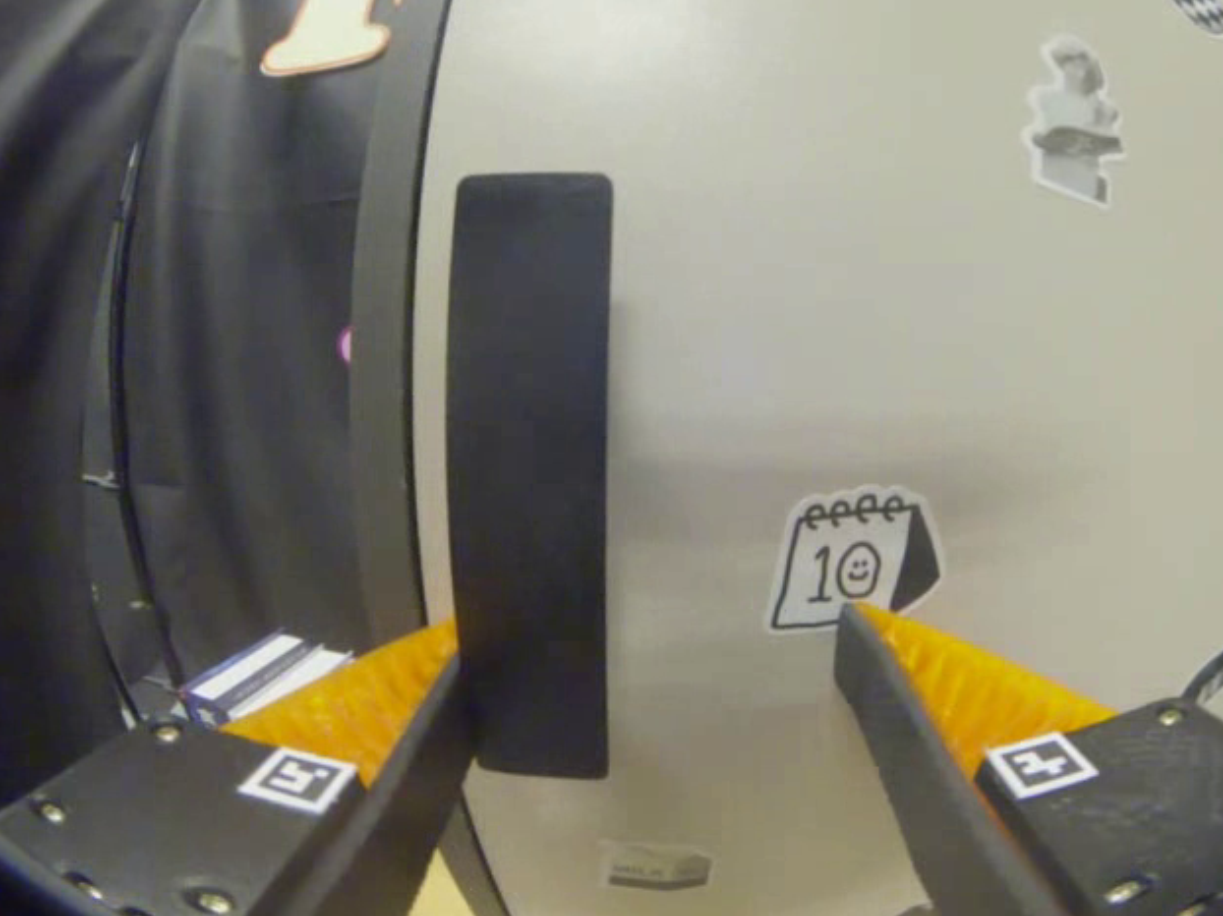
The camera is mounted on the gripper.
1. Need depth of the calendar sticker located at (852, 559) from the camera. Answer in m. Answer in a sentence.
The z-distance from the camera to the calendar sticker located at (852, 559) is 0.144 m.
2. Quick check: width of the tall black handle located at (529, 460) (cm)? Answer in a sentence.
The tall black handle located at (529, 460) is roughly 2.9 cm across.
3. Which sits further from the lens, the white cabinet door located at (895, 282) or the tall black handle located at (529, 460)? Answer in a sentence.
Of the pair the tall black handle located at (529, 460) and the white cabinet door located at (895, 282), the one farther out is the white cabinet door.
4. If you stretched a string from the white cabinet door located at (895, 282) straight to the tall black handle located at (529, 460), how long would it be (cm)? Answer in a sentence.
The distance from the white cabinet door located at (895, 282) to the tall black handle located at (529, 460) is 9.4 cm.
